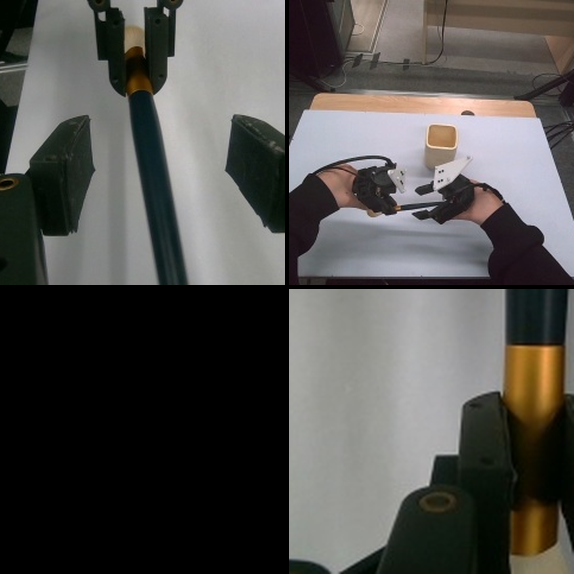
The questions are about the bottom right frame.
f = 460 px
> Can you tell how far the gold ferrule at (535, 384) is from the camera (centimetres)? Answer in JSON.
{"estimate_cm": 8.5}
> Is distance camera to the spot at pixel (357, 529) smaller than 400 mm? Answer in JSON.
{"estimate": true}
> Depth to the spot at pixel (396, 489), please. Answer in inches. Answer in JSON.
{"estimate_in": 7.5}
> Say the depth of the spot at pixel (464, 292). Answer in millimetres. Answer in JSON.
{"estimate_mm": 187}
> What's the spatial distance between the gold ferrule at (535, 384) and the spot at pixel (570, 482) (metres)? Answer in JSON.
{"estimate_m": 0.020}
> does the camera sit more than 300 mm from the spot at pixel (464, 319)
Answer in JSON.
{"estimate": false}
